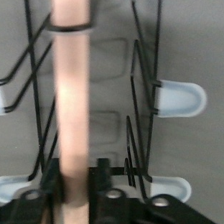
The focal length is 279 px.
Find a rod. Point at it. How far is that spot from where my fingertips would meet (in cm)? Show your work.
Where the fingertips would meet: at (81, 187), depth ~ 16.4 cm
Rod: at (70, 86), depth ~ 12.8 cm
Forward = object depth - fingertip depth = 12.8 - 16.4 = -3.6 cm
Right of the fingertips ~ -0.3 cm
Down from the fingertips ~ -6.0 cm
Straight-line distance = sqrt(forward**2 + right**2 + down**2) = sqrt((-3.6)**2 + (-0.3)**2 + (-6.0)**2) = 7.0 cm
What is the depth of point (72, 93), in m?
0.129
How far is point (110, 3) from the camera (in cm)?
27.5
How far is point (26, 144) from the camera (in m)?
0.345
